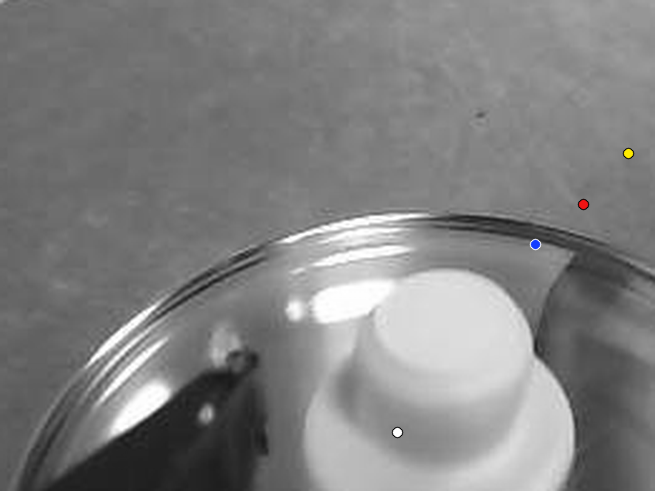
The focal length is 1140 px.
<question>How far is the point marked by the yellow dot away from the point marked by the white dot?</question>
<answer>381 mm</answer>
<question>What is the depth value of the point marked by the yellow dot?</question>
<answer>550 mm</answer>
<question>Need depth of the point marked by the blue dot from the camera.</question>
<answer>284 mm</answer>
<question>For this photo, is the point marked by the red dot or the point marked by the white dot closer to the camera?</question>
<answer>the point marked by the white dot</answer>
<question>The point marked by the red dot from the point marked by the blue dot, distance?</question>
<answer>248 mm</answer>
